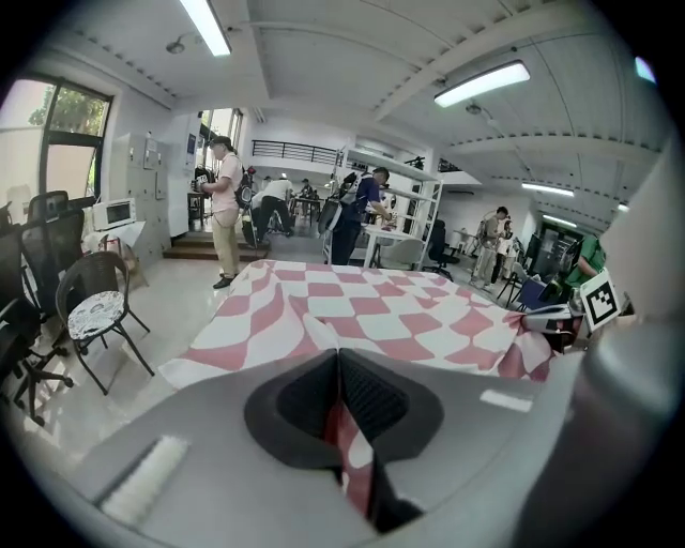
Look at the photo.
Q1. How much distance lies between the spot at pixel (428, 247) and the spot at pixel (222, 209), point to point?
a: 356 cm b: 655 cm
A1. a

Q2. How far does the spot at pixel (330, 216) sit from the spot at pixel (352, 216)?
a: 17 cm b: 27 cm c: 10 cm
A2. b

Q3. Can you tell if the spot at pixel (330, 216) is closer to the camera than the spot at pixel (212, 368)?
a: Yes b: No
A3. b

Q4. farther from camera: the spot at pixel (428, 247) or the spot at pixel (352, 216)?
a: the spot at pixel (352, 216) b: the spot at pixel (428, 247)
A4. b

